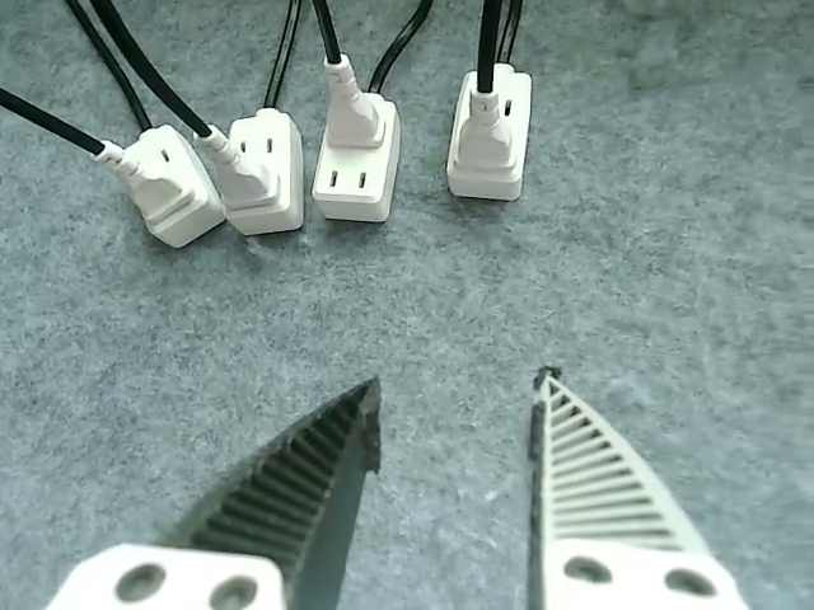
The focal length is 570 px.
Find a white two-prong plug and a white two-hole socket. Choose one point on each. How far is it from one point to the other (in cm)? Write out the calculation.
White two-prong plug: at (490, 130), depth: about 19.9 cm
White two-hole socket: at (354, 181), depth: about 22.8 cm
Offset in the image plane: about 5.1 cm
Depth offset = 22.8 - 19.9 = 2.9 cm
Total distance = sqrt(offset in the image plane^2 + depth offset^2) = sqrt(5.1^2 + 2.9^2) = 5.9 cm
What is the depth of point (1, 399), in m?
0.256
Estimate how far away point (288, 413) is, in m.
0.231
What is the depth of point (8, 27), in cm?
31.7
